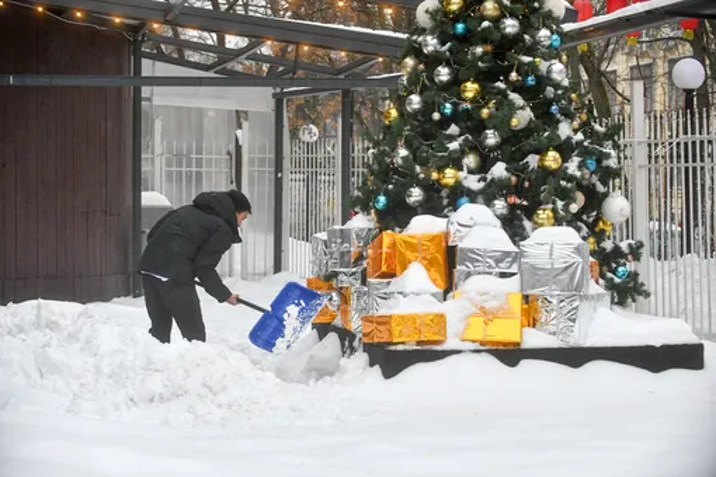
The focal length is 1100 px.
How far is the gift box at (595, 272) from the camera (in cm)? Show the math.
Opposite edges: (594, 258), (595, 282)
True size ≈ 19.0 cm
Size in pixels = √((595 - 594)² + (282 - 258)²) = 24 px
Depth = focal length × true size / size in pixels = 1100 × 19.0 / 24 = 870.8 cm
